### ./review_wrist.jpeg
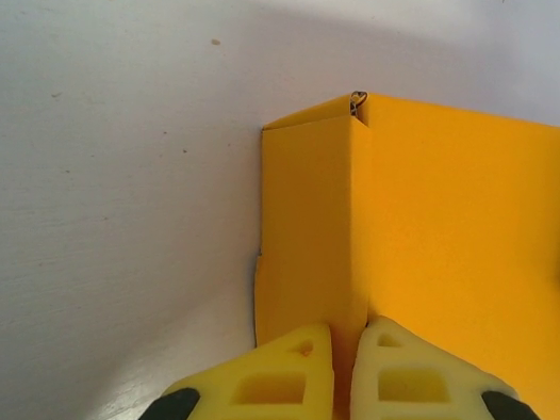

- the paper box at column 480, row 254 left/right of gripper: Right
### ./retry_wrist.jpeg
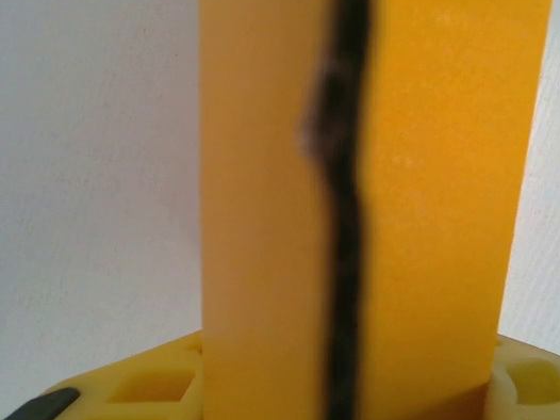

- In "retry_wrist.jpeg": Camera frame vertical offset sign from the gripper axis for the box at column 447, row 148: Up
